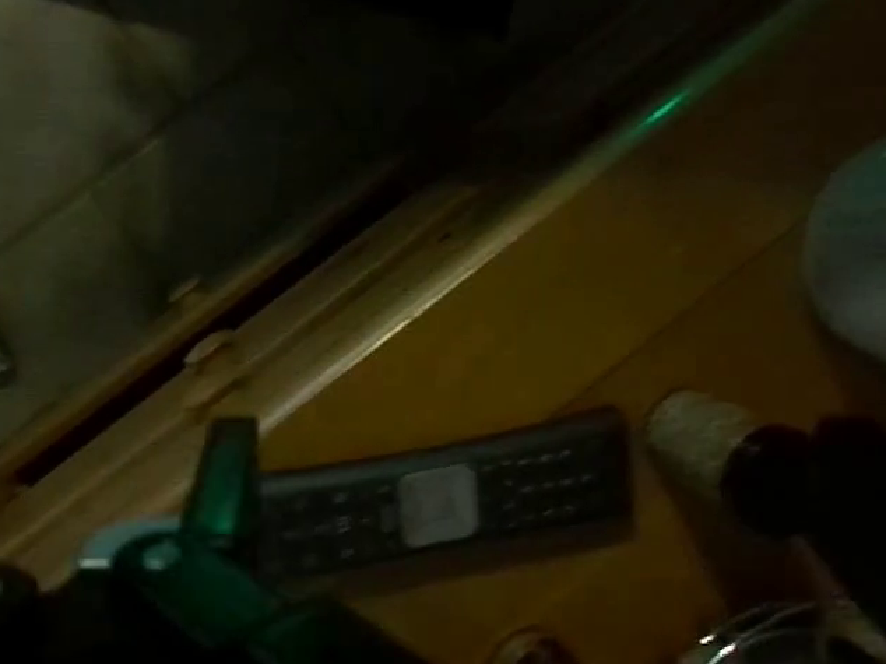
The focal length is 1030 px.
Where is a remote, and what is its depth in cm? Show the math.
Location: (534, 480)
Edges: (434, 448), (451, 549)
Size in pixels = √((451 - 434)² + (549 - 448)²) = 102 px
Physical size ≈ 4.6 cm
Depth = focal length · physical size / size in pixels = 1030 · 4.6 / 102 = 46.5 cm
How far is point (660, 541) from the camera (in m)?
0.51
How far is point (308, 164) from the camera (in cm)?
131.1
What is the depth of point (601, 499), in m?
0.47
